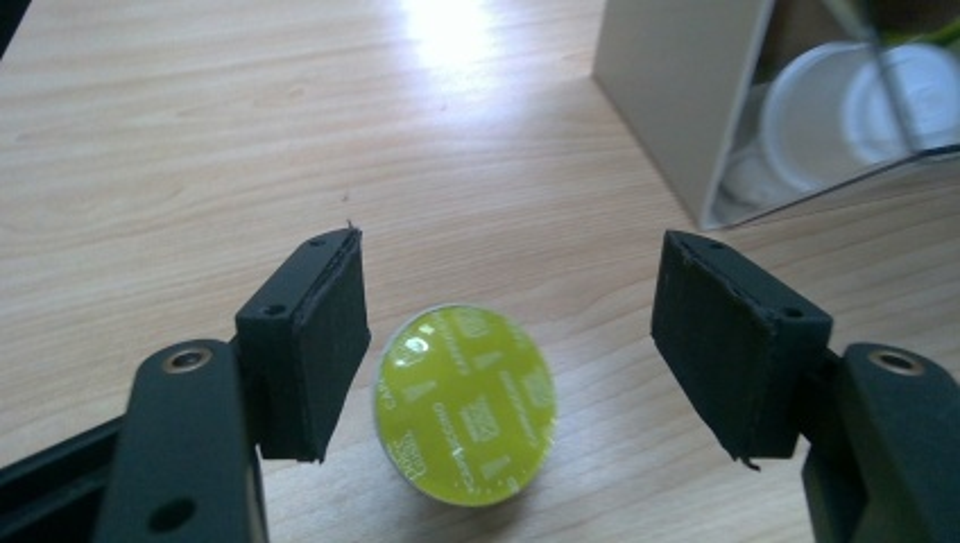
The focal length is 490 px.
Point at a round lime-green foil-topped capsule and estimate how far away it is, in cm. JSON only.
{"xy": [463, 403], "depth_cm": 12.9}
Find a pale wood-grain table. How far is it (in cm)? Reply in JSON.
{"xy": [170, 136], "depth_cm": 24.7}
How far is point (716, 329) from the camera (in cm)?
8.6
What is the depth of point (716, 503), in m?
0.148
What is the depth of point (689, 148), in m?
0.207
